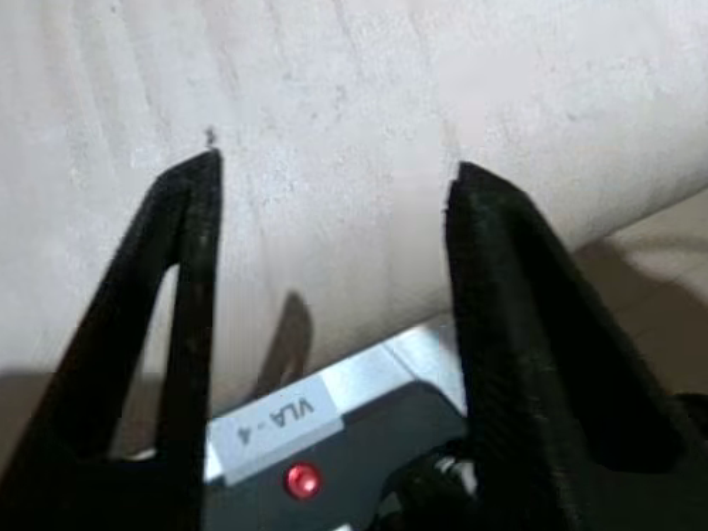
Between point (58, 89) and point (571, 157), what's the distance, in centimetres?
about 12.8 centimeters

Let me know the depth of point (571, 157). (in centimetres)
about 24.1 centimeters

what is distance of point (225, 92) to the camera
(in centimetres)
about 21.4 centimeters

